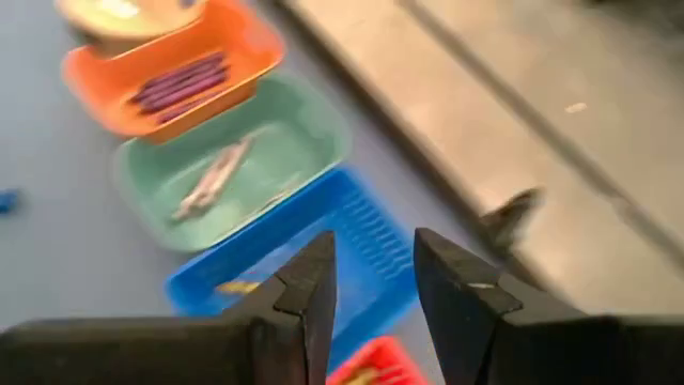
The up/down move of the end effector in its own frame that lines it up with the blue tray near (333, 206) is 6.4 cm down.
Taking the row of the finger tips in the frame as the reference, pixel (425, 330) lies below it.
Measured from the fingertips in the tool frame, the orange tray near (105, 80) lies 21.9 cm left, 3.9 cm up and 22.3 cm forward.
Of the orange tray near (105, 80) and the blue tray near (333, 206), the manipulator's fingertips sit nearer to the blue tray.
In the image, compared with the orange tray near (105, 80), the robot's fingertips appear lower.
